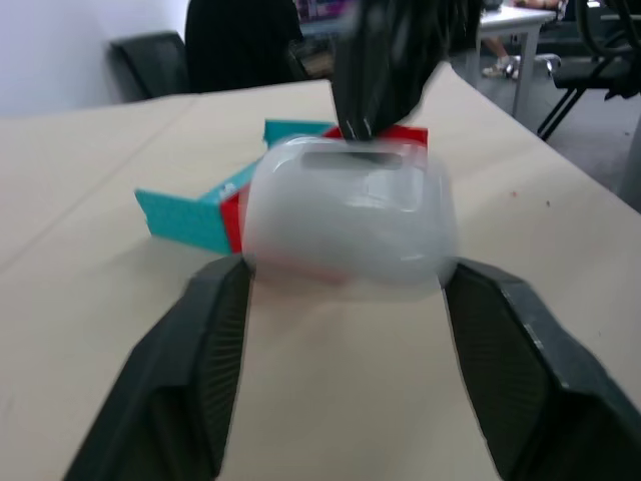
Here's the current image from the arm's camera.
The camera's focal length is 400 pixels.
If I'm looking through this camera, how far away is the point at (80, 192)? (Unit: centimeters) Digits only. 38.6
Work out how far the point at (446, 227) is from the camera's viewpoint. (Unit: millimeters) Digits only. 94
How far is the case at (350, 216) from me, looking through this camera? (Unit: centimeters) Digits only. 9.2
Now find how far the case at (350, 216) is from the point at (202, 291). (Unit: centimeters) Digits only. 3.7
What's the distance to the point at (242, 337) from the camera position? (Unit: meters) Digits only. 0.088
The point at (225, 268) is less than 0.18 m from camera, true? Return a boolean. true
